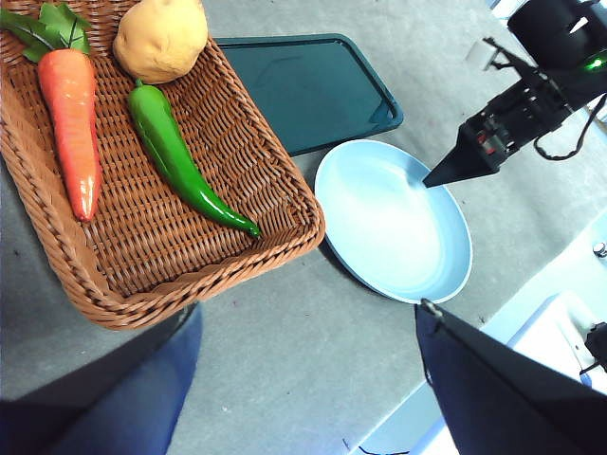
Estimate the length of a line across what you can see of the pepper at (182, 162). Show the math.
Real size ~ 13.7 cm
Endpoints: (132, 91), (228, 227)
Apparent size = sqrt((228 - 132)**2 + (227 - 91)**2) = 166 px
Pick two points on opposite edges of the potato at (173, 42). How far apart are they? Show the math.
Real size ~ 7.7 cm
Endpoints: (114, 42), (207, 42)
Apparent size = 207 - 114 = 93 px
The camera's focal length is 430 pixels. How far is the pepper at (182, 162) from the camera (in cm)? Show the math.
Depth = focal length * real size / apparent size = 430 * 13.7 / 166 = 35.5 cm
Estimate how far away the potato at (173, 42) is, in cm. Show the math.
Depth = focal length * real size / apparent size = 430 * 7.7 / 93 = 35.6 cm
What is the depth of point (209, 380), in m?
0.315
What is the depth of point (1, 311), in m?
0.278
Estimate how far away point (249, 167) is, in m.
0.380
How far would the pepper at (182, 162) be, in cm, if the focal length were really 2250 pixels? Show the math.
Depth = focal length * real size / apparent size = 2250 * 13.7 / 166 = 185.7 cm
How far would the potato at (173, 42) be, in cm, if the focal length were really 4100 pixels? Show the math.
Depth = focal length * real size / apparent size = 4100 * 7.7 / 93 = 339.5 cm
